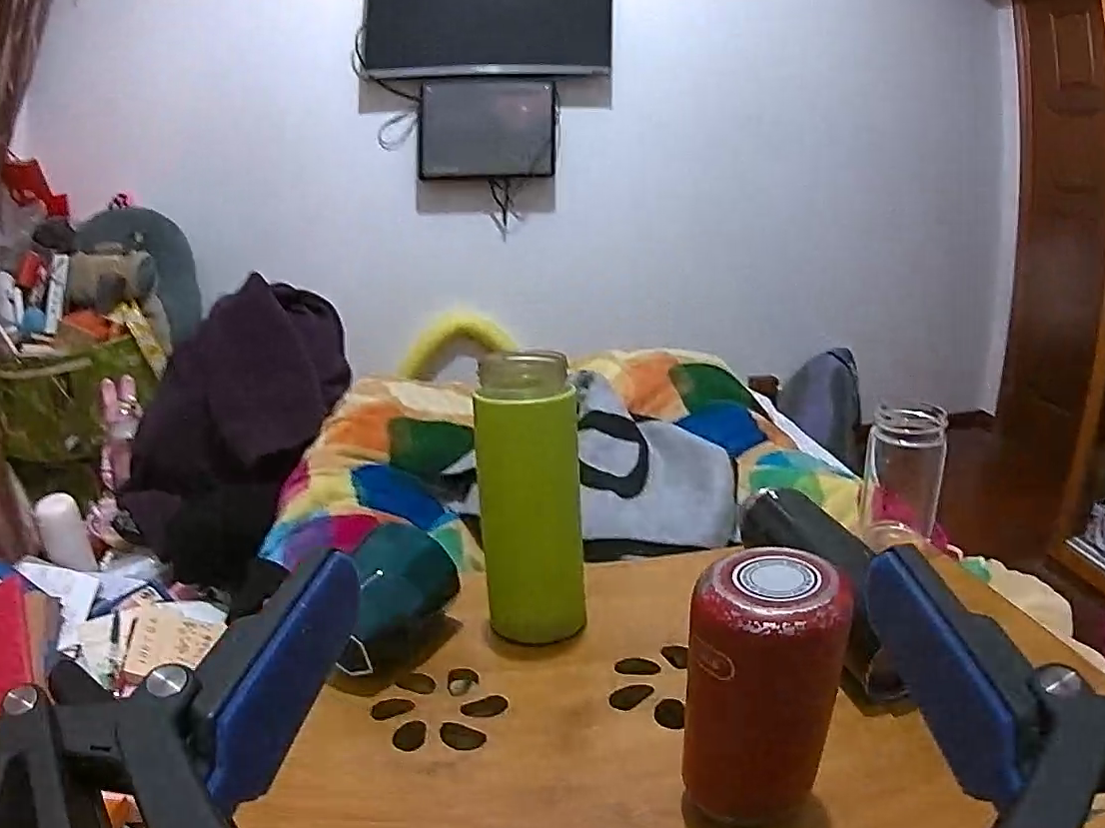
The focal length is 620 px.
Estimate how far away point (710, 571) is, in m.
0.218
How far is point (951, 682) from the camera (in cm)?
7.5
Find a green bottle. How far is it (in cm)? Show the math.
Location: (528, 462)
Edges: (480, 500), (578, 496)
Apparent span = sqrt((578 - 480)^2 + (500 - 496)^2) = 98 px
Actual span ≈ 5.9 cm
Distance = focal length * actual span / apparent span = 620 * 5.9 / 98 = 37.3 cm
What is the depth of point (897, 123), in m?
1.989
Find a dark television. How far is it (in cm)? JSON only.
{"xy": [445, 7], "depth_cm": 153.0}
